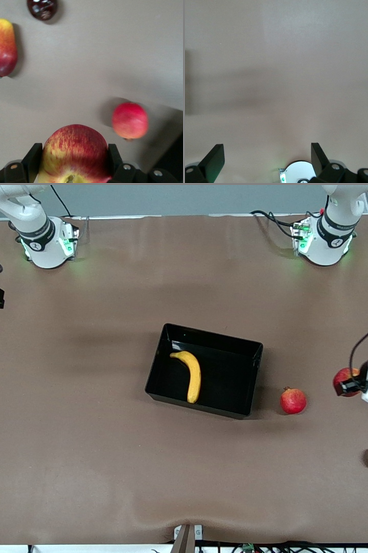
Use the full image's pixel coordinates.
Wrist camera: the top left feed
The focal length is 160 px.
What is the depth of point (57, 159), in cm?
13.1
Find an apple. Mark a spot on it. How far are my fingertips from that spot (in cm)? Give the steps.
Where the fingertips would meet: at (74, 155), depth ≈ 16.4 cm
Apple: at (73, 159), depth ≈ 13.0 cm
Ahead = object depth - fingertip depth = 13.0 - 16.4 = -3.4 cm
Right of the fingertips ≈ 0.1 cm
Down from the fingertips ≈ -1.0 cm
Total distance = √(ahead² + right² + down²) = √((-3.4)² + 0.1² + (-1.0)²) = 3.5 cm
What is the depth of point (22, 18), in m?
0.353
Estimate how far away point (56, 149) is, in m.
0.136
